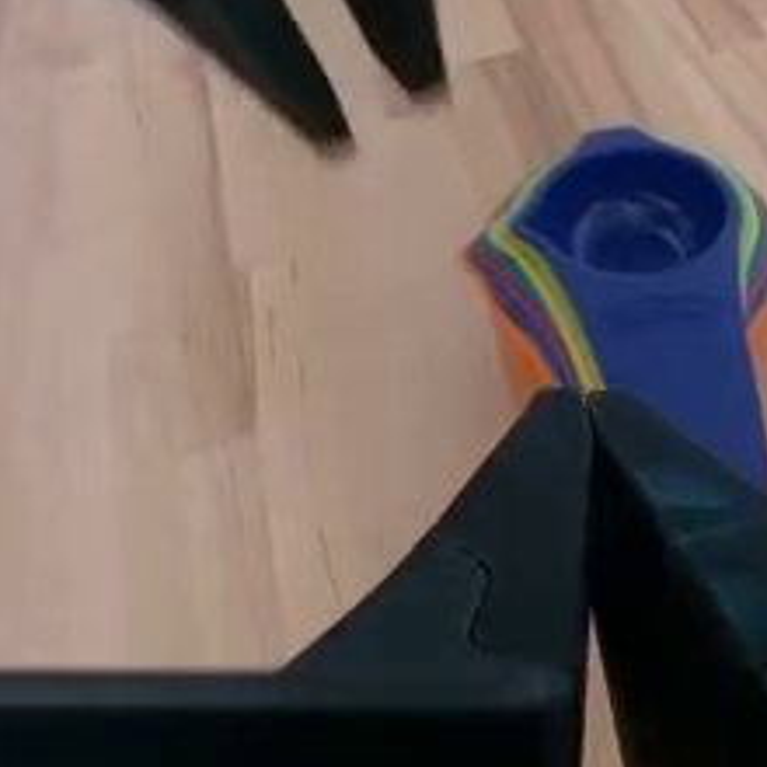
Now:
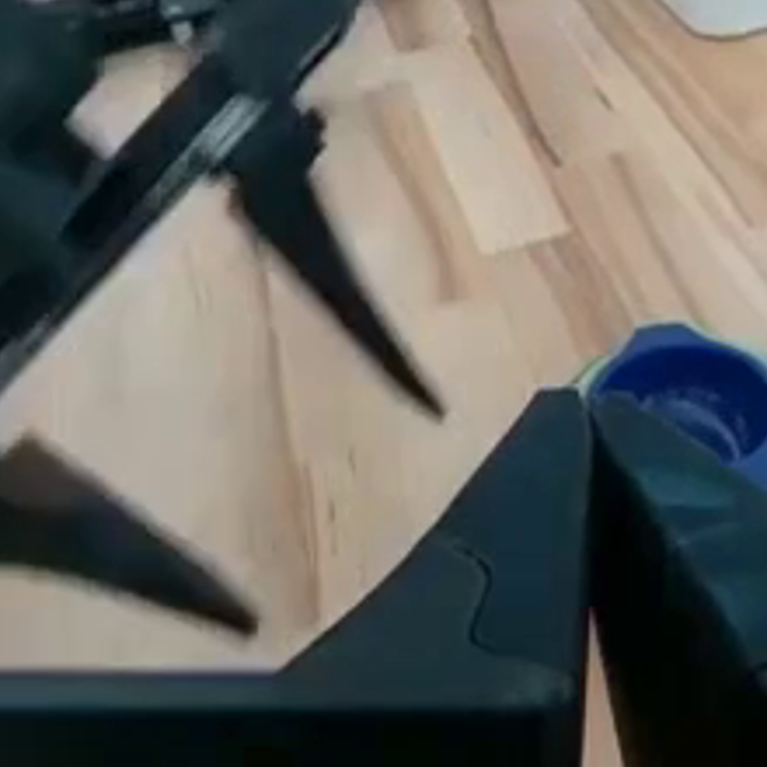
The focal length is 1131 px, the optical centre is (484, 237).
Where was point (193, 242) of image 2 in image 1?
[133, 50]
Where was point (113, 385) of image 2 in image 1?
[45, 194]
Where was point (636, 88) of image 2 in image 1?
out of view
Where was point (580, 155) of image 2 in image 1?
out of view
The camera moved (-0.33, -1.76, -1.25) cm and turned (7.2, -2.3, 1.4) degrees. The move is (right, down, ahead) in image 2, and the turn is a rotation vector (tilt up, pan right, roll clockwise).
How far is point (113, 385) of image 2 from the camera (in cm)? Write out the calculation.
Same point in image 1: (45, 194)
Lens distortion: small
Without the rotation = (45, 194) rotated by (-7.2, 2.3, -1.4) degrees = (96, 346)
Disparity in y = 346 - 385 = -39 px
Pixels from centre = 346 - 237 = 109 px
Depth = (focal length · move down - pixels from centre · move ahead) / disparity = (1131 · (-1.76) - 109 · (-1.25)) / (-39) = (-1990.56 - (-136.25)) / (-39) = -1854.31 / (-39) = 47.5 cm
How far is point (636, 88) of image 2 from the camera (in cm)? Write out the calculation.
Same point in image 1: out of view, so can't triangulate
Depth by eye ≈ 59.5 cm
